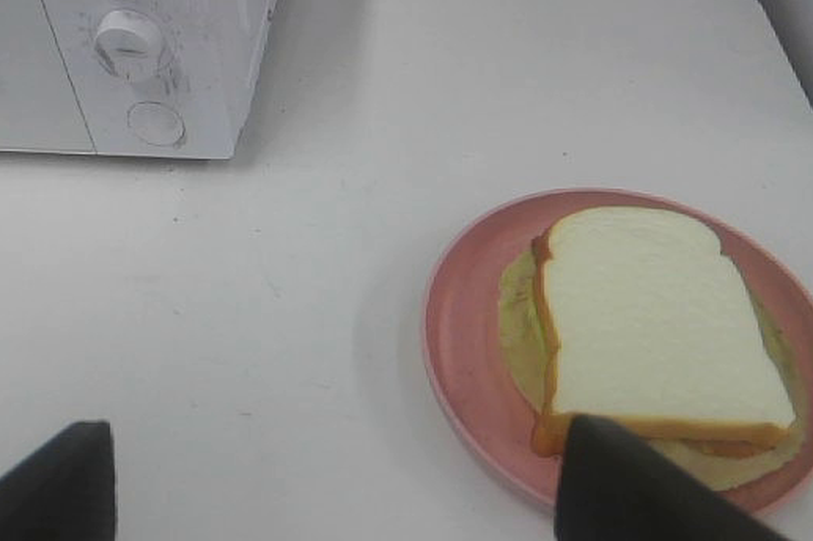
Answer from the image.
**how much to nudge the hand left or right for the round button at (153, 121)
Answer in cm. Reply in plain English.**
For the round button at (153, 121): 10.8 cm to the left.

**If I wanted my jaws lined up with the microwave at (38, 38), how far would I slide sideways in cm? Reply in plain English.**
16.5 cm to the left or so.

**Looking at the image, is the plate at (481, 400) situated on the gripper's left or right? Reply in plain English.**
Looks like right.

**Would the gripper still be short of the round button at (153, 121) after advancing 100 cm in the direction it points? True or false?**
false

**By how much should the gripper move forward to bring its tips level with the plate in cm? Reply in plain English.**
Estimated 25.9 cm.

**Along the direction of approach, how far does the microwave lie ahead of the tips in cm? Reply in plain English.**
38.1 cm.

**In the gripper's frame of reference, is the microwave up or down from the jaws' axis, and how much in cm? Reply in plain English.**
Just 3.5 cm up.

